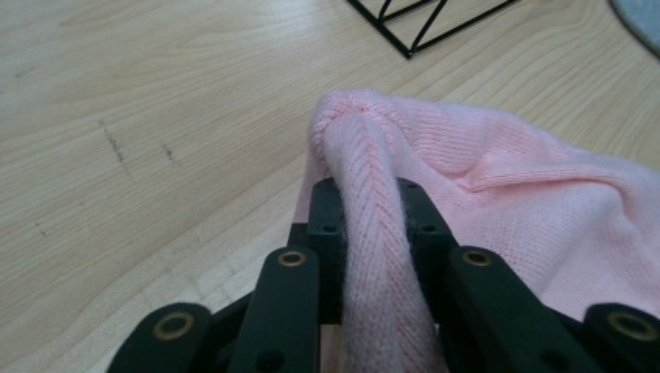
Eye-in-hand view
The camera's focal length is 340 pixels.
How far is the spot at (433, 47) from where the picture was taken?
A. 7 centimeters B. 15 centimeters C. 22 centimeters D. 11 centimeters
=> C
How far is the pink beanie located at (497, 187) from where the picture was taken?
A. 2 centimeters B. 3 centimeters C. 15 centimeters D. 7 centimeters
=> C
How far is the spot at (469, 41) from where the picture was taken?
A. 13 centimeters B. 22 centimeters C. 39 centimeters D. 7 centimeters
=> B
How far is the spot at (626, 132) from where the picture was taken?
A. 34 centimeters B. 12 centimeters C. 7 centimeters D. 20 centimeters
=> D
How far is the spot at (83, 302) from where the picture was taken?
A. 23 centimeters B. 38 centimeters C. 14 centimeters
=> C
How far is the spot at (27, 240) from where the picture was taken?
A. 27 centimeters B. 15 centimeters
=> B
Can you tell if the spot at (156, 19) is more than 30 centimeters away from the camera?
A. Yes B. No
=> B
